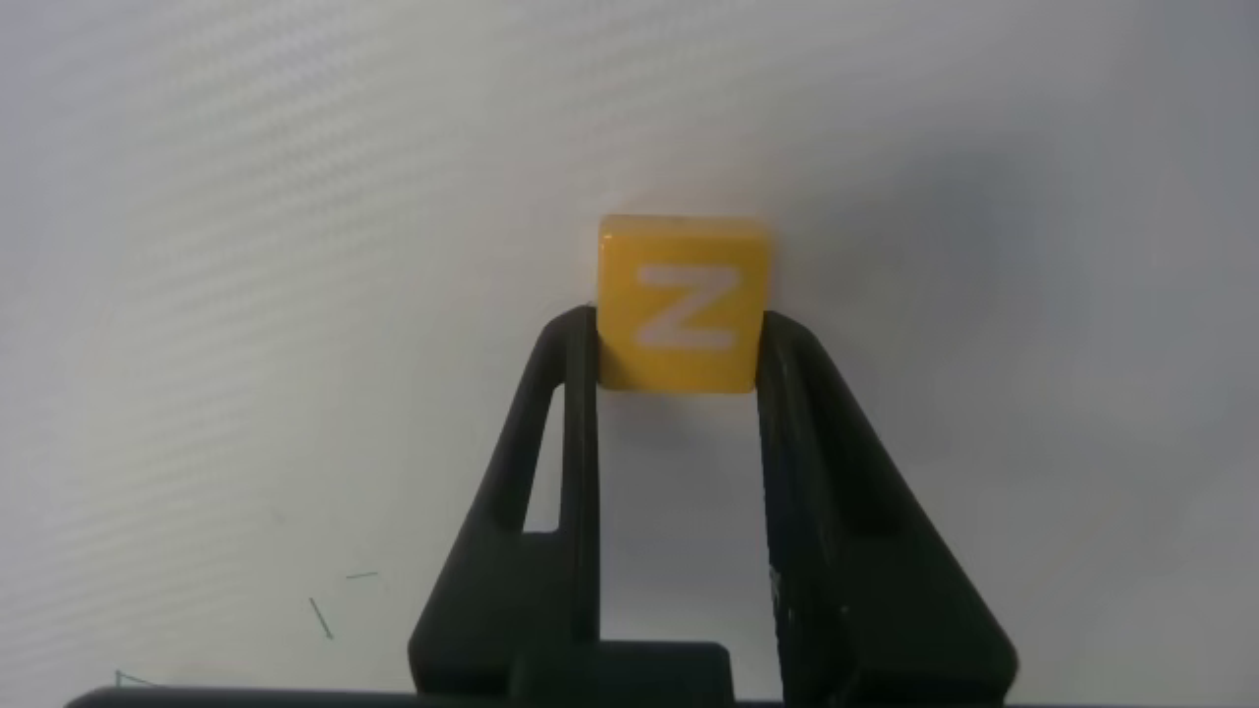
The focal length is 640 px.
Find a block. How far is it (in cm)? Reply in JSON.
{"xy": [683, 266], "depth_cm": 11.3}
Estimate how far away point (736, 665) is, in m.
0.170
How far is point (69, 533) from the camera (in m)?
0.148
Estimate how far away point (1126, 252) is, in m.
0.127
